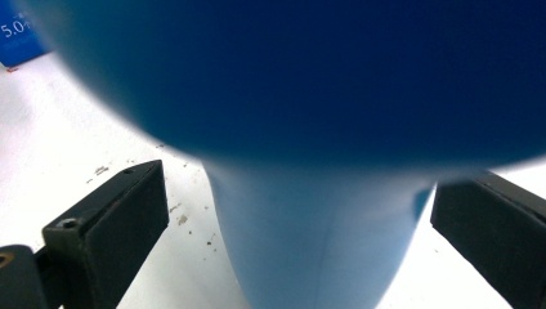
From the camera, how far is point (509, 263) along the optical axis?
6.8 cm

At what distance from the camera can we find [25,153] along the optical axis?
0.673ft

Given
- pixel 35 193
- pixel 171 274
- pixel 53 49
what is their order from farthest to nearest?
1. pixel 53 49
2. pixel 35 193
3. pixel 171 274

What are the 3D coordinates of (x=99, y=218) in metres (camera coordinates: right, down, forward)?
(-0.039, 0.015, 0.063)

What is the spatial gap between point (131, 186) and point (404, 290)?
5.12 inches

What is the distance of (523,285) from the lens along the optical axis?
65 mm

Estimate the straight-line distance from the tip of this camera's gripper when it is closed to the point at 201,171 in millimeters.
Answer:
91

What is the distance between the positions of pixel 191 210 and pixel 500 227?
0.145 metres

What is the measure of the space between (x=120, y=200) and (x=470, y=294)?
0.155m

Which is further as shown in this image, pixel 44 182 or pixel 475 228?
pixel 44 182

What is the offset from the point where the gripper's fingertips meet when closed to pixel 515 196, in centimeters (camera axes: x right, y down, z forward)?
(5.3, 0.4, -4.2)

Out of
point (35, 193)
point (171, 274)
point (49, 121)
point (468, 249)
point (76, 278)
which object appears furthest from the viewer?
point (49, 121)

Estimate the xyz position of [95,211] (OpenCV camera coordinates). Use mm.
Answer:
(-40, 13, 63)

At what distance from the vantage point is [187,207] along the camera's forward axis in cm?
16.8

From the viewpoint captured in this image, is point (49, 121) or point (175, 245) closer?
point (175, 245)

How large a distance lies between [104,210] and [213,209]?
0.103 meters

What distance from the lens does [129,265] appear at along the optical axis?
0.072 meters

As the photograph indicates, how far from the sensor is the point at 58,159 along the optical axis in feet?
0.654

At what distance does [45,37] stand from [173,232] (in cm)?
26.8

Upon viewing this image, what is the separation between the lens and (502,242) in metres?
0.070

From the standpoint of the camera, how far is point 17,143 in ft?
0.695

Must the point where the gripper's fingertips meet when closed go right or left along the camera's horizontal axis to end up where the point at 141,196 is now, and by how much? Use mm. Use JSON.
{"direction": "left", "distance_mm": 46}

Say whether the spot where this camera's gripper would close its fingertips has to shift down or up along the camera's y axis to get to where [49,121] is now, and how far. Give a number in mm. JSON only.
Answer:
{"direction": "up", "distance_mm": 33}

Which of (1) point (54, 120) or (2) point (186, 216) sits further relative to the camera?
(1) point (54, 120)

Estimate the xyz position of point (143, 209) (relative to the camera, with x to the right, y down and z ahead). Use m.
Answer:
(-0.037, 0.016, 0.079)

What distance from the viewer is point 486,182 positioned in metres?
0.077
